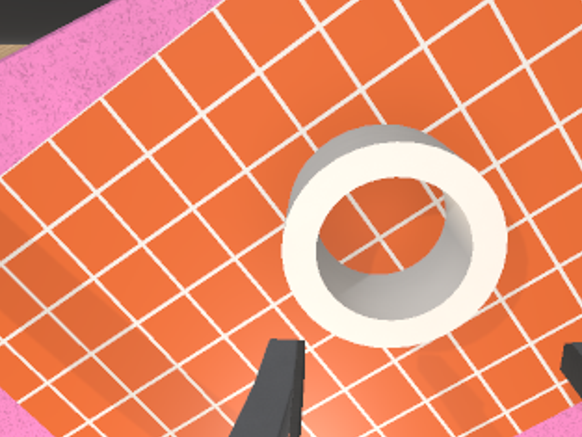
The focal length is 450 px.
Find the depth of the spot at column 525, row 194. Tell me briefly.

Estimated at 25.2 cm.

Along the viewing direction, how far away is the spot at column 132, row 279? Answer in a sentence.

It's 28.6 cm away.

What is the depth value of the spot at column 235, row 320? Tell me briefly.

Roughly 29.3 cm from the viewpoint.

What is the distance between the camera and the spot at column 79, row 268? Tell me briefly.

28.5 cm.

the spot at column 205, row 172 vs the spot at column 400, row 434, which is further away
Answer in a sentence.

It's the spot at column 400, row 434.

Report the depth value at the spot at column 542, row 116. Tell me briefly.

About 23.5 cm.

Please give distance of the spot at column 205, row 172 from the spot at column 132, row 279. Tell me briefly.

Just about 8.4 cm.

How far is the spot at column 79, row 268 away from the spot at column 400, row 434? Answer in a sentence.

They're about 23.8 cm apart.

